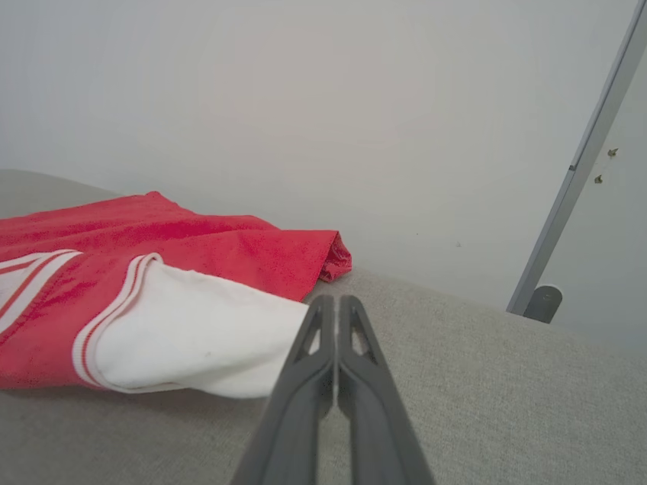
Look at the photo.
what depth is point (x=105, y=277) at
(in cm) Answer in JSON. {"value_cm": 18}
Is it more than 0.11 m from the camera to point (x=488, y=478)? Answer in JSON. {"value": true}
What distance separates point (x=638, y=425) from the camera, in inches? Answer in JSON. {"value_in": 10}
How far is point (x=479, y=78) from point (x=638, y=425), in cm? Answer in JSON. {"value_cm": 37}
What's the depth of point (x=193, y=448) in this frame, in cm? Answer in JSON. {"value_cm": 21}
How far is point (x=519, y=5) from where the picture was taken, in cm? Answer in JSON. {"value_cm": 38}
